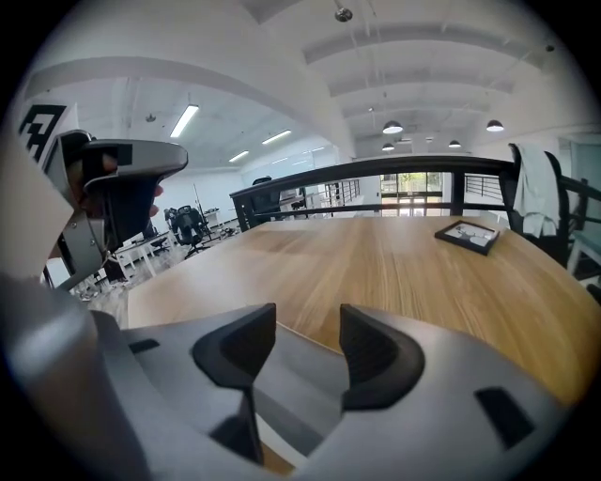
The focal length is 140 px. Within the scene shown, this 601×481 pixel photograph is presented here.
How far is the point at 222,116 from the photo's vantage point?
9.744ft

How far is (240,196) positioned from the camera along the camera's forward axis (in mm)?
1122

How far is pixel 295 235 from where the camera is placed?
1.807 feet

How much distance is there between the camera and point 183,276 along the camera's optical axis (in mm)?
350

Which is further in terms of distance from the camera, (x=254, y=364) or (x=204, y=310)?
(x=204, y=310)

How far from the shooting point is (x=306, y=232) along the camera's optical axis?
563 mm

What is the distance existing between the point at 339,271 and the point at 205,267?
0.407 m

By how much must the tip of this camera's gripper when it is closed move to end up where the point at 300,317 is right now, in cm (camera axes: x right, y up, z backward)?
(0.1, -5.8, -7.6)

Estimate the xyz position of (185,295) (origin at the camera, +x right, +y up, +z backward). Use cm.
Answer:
(-27.4, -13.4, -25.7)

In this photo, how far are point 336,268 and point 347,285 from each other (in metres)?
0.059

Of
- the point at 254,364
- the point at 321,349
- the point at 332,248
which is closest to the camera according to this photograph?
the point at 254,364

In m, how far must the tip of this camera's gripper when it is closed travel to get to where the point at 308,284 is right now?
0.150

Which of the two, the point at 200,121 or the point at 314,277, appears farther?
the point at 200,121

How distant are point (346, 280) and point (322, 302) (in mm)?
66

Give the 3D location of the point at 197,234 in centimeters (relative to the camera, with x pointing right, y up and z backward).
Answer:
(-224.9, 6.4, -258.5)

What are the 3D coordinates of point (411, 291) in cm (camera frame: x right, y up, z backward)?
(16.4, -8.3, -17.8)

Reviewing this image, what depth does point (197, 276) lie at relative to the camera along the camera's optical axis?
13.31 inches

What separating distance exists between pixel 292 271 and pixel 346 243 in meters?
0.181

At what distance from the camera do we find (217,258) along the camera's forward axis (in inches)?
17.59

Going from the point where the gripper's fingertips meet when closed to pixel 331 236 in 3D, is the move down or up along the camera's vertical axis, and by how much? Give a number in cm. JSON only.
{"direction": "up", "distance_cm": 5.7}

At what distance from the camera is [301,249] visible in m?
0.407

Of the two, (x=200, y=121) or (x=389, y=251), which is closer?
(x=389, y=251)

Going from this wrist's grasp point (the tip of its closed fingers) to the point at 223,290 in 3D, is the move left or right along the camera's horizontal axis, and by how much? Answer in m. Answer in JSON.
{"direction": "left", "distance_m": 0.165}

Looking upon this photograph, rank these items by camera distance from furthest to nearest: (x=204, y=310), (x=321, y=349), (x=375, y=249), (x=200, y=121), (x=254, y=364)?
(x=200, y=121) → (x=375, y=249) → (x=204, y=310) → (x=321, y=349) → (x=254, y=364)

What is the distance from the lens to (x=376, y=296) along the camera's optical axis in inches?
7.49

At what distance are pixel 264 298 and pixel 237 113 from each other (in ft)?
16.196

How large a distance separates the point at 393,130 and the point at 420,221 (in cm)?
373.5
